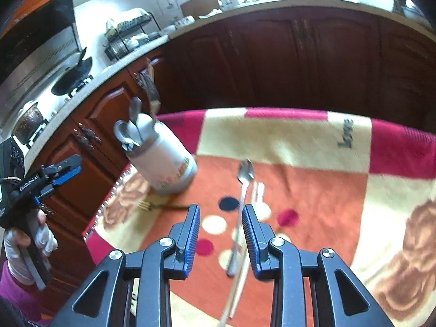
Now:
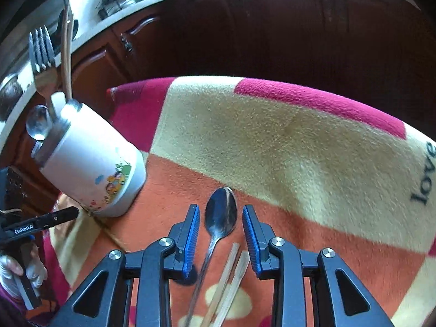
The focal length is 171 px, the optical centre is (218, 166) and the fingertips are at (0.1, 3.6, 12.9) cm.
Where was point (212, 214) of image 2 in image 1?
[241, 172]
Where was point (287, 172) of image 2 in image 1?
[272, 147]
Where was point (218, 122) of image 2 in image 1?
[237, 133]
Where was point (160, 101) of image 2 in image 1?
[199, 125]
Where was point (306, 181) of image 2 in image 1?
[282, 149]
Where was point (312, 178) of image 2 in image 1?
[284, 148]
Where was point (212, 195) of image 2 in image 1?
[240, 165]
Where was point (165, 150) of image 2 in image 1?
[207, 151]
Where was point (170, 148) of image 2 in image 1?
[210, 149]
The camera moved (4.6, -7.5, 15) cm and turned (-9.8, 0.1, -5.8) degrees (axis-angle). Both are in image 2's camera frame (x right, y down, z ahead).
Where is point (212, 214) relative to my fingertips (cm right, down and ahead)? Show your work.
Match in image 1: (241, 172)
Lens distortion: small
Without the rotation = (241, 172) rotated by (9.8, -0.1, 5.8) degrees = (242, 145)
Parallax in y = 145 - 214 = -69 px
Pixels from centre = 145 - 166 = -21 px
Depth = (focal length * move down - pixels from centre * move ahead) / parallax = (171 * (-7.5) - (-21) * 15) / (-69) = (-1282.5 - (-315)) / (-69) = -967.5 / (-69) = 14.0 cm
Right of the camera: about -0.5 cm
Down from the camera: about 4.1 cm
From the fingertips = (right, down, depth) - fingertips = (-0.5, 4.1, 14.0) - (0.1, 3.6, 12.9) = (-0.6, 0.5, 1.1) cm
Would the fingertips close on that exact spot? maybe
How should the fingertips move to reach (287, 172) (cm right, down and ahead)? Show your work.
Match in image 1: (272, 147)
Lens distortion: small
Without the rotation = (272, 147) rotated by (9.8, -0.1, 5.8) degrees = (277, 122)
Parallax in y = 122 - 172 = -50 px
Pixels from centre = 122 - 166 = -44 px
Depth = (focal length * move down - pixels from centre * move ahead) / parallax = (171 * (-7.5) - (-44) * 15) / (-50) = (-1282.5 - (-660)) / (-50) = -622.5 / (-50) = 12.4 cm
Right of the camera: about 5.3 cm
Down from the camera: about 0.4 cm
From the fingertips = (right, down, depth) - fingertips = (5.3, 0.4, 12.4) - (0.1, 3.6, 12.9) = (5.2, -3.2, -0.5) cm
Would the fingertips close on that exact spot? no
